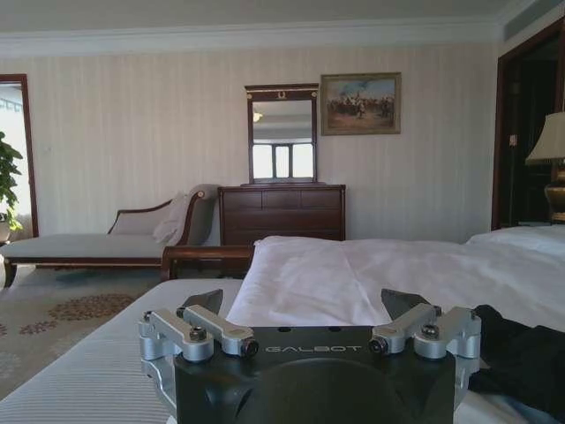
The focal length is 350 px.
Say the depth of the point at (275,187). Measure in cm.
311 centimeters
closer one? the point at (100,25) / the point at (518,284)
The point at (518,284)
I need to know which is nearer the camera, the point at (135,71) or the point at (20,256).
The point at (20,256)
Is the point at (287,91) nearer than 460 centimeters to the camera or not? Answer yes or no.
Yes
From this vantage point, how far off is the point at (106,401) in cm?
70 centimeters
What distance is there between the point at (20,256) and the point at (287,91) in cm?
280 centimeters
